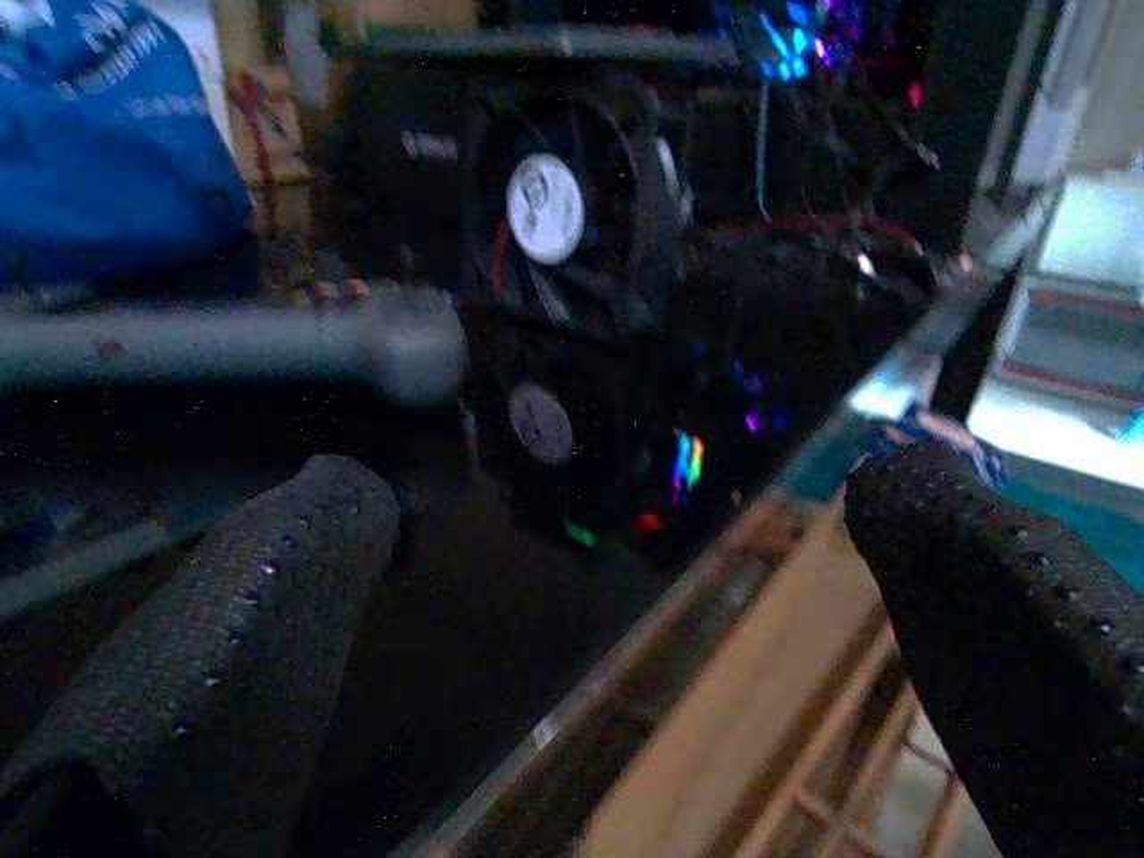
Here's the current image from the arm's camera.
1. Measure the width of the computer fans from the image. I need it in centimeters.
12.4 cm.
